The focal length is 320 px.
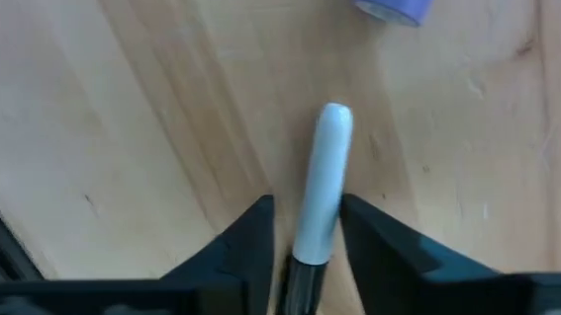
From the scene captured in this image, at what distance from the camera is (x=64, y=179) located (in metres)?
0.109

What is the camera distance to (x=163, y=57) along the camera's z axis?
9.4 cm

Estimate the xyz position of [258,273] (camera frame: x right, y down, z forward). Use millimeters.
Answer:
(-5, 25, 70)

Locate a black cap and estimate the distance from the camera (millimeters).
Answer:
(302, 294), 108 millimeters

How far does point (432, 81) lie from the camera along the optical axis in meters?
0.092

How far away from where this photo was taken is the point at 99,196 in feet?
0.363

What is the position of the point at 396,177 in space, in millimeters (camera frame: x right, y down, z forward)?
(37, 6, 103)

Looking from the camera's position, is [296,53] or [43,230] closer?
[296,53]

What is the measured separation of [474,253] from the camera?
0.367 ft

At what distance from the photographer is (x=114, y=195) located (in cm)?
11.0

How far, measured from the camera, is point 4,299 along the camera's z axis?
3.4cm

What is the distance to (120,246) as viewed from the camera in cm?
11.8

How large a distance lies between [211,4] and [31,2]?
0.167 feet

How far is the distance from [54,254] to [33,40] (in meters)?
0.076

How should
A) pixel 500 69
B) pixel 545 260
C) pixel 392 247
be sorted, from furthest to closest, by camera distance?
pixel 545 260, pixel 500 69, pixel 392 247

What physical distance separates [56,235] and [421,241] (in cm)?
12.2

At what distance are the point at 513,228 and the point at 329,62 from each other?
3.32 inches
